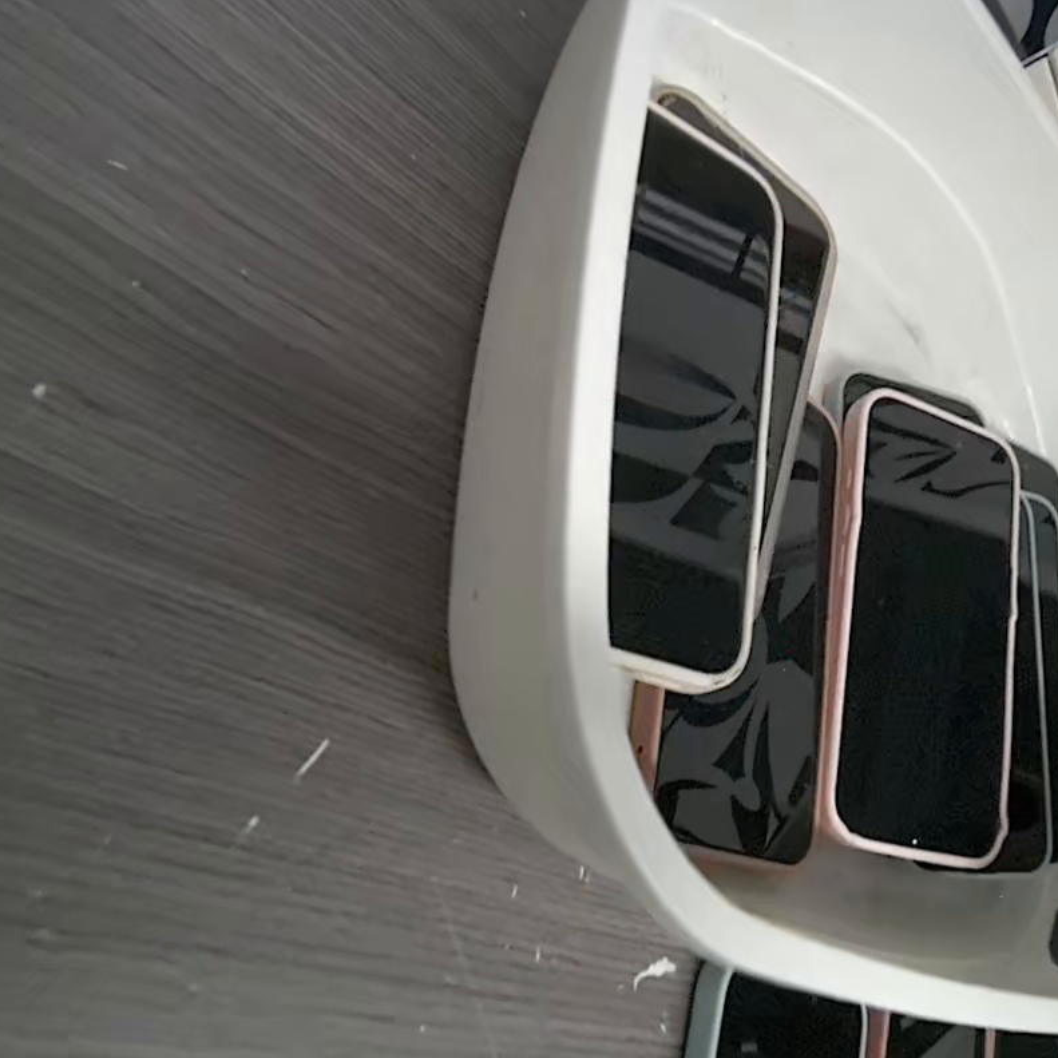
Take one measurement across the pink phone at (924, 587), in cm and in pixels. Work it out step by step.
True size ≈ 15.7 cm
Opposite edges: (910, 857), (935, 407)
Apparent size = √((935 − 910)² + (857 − 407)²) = 451 px
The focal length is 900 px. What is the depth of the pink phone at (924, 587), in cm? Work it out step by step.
Depth = focal length × true size / apparent size = 900 × 15.7 / 451 = 31.3 cm
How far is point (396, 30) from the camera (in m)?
0.22
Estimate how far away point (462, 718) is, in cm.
21.1
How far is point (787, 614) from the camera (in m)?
0.28
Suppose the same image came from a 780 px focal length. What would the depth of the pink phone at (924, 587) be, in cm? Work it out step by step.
Depth = focal length × true size / apparent size = 780 × 15.7 / 451 = 27.2 cm
